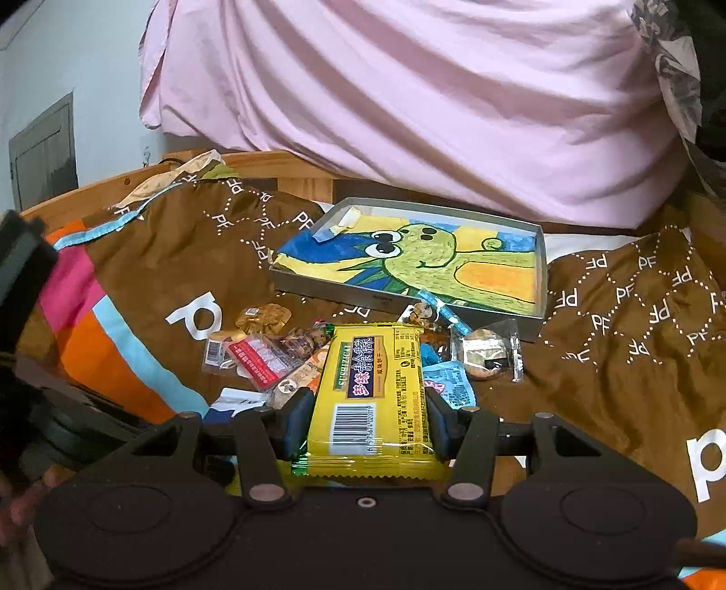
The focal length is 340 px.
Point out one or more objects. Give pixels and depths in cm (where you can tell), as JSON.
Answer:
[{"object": "yellow biscuit pack", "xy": [372, 395], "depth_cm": 13.1}, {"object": "dinosaur tray", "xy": [541, 277]}]

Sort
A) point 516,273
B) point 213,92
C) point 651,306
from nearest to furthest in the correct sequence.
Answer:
1. point 651,306
2. point 516,273
3. point 213,92

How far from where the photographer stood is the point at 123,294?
30.9 cm

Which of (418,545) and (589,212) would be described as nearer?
(418,545)

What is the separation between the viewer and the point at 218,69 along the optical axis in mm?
527

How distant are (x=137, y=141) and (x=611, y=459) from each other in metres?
1.103

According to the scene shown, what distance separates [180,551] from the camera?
36mm

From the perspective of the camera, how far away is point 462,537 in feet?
0.147

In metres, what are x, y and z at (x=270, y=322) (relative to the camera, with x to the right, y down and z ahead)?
(-0.112, 0.010, 0.379)

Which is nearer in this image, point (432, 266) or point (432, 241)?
point (432, 266)

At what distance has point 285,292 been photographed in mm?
461

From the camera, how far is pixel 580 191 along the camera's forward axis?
1.557 feet

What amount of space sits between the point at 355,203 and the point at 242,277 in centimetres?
27.8

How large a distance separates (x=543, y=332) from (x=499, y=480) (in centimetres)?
23.2

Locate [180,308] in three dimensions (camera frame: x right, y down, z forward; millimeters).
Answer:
(-204, -6, 331)

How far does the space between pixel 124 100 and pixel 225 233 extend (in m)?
0.734

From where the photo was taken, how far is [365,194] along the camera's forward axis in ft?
2.015

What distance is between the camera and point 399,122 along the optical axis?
488 mm
